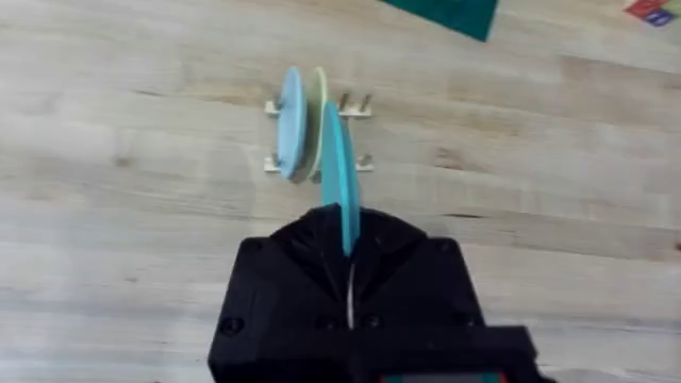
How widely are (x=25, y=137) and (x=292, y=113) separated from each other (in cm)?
30.1

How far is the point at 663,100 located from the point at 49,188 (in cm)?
79.6

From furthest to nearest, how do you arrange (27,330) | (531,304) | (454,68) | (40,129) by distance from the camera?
1. (454,68)
2. (531,304)
3. (40,129)
4. (27,330)

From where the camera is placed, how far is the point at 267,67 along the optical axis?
1.566 feet

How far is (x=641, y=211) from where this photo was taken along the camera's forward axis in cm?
52.4

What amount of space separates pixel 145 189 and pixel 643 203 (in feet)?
2.080

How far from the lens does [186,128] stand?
45.2 centimetres

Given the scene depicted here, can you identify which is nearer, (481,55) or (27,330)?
(27,330)

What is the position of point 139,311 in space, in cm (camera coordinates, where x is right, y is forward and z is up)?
(-21.9, 41.6, -13.4)

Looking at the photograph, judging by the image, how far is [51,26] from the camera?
0.448m

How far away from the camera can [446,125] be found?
1.640 feet

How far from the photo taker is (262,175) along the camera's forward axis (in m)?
0.457

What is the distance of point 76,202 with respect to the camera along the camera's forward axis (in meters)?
0.423

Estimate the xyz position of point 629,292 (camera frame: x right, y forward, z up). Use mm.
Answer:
(370, 505, -138)

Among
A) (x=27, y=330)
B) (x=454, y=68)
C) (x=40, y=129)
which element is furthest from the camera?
(x=454, y=68)

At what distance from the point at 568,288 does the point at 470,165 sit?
19.9cm

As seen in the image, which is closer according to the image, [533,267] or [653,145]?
[533,267]

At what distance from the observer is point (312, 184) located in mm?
463

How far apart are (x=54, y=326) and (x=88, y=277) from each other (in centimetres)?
5.7

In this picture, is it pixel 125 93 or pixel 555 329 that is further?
pixel 555 329

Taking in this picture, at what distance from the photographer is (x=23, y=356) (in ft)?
1.290

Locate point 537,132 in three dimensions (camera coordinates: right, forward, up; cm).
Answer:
(25.6, 51.8, 7.1)

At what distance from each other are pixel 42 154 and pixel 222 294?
250mm
